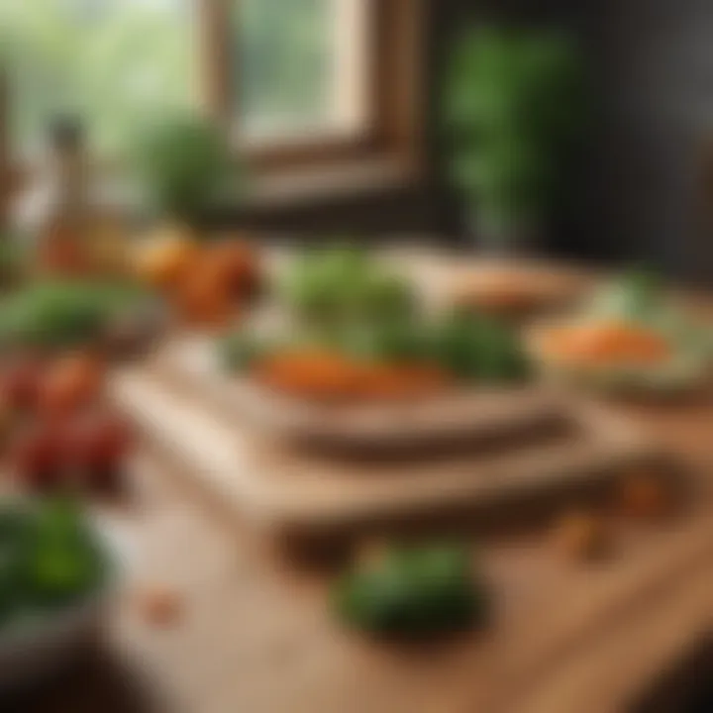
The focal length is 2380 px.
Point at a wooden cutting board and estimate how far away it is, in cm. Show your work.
Position in the image: (370, 480)
Edges: (141, 429), (652, 457)
Size in pixels = √((652 - 141)² + (457 - 429)²) = 512 px
Physical size ≈ 35.4 cm
Depth = focal length × physical size / size in pixels = 2380 × 35.4 / 512 = 164.6 cm
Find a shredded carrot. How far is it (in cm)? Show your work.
Position in the image: (346, 376)
Edges: (254, 372), (445, 382)
Size in pixels = √((445 - 254)² + (382 - 372)²) = 191 px
Physical size ≈ 13.8 cm
Depth = focal length × physical size / size in pixels = 2380 × 13.8 / 191 = 172.0 cm
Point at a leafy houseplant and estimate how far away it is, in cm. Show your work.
Position in the image: (511, 126)
Edges: (501, 247), (519, 29)
Size in pixels = √((519 - 501)² + (247 - 29)²) = 219 px
Physical size ≈ 29.8 cm
Depth = focal length × physical size / size in pixels = 2380 × 29.8 / 219 = 323.9 cm
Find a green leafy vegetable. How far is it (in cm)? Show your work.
Position in the image: (413, 591)
Edges: (334, 599), (484, 587)
Size in pixels = √((484 - 334)² + (599 - 587)²) = 150 px
Physical size ≈ 9.2 cm
Depth = focal length × physical size / size in pixels = 2380 × 9.2 / 150 = 146.0 cm
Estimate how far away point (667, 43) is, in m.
3.499
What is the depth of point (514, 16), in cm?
356.2
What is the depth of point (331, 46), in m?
3.321
